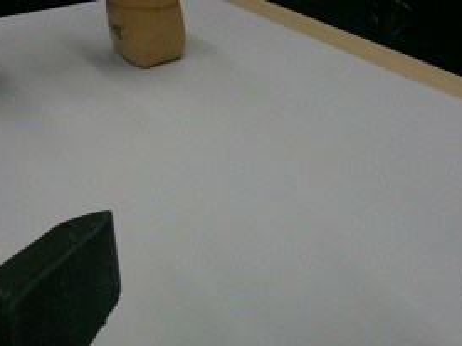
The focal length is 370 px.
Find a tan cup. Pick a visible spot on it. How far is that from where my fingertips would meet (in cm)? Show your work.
Where the fingertips would meet: pixel (291, 222), depth: about 11.2 cm
Tan cup: pixel (147, 20), depth: about 34.1 cm
Ahead = object depth - fingertip depth = 34.1 - 11.2 = 22.9 cm
Right of the fingertips: about -11.8 cm
Down from the fingertips: about -17.5 cm
Distance = sqrt(ahead^2 + right^2 + down^2) = sqrt(22.9^2 + (-11.8)^2 + (-17.5)^2) = 31.1 cm
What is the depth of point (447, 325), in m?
0.184
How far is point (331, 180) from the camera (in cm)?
25.8
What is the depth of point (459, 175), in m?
0.268
